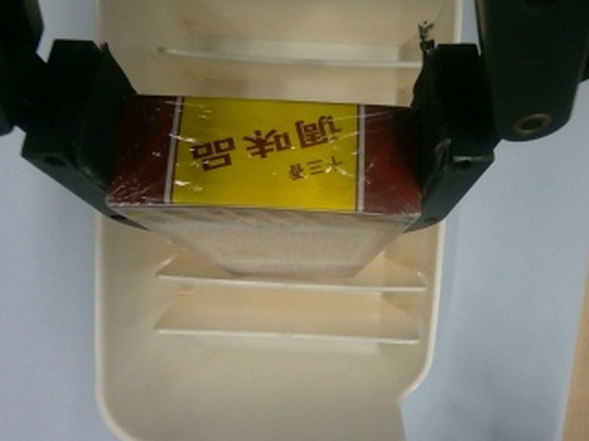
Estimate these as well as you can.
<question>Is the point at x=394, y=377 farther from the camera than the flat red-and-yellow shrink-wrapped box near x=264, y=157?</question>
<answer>yes</answer>
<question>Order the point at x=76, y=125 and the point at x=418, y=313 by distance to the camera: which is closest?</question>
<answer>the point at x=76, y=125</answer>
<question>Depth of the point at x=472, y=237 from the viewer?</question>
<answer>238 millimetres</answer>
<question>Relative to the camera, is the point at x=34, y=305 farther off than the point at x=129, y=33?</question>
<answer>yes</answer>
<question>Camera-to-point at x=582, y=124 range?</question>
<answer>229 millimetres</answer>
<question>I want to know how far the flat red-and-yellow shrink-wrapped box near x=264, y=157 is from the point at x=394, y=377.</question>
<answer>173 millimetres</answer>
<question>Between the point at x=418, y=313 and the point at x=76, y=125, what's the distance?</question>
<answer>178 millimetres</answer>
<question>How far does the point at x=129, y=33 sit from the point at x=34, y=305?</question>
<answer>187 millimetres</answer>
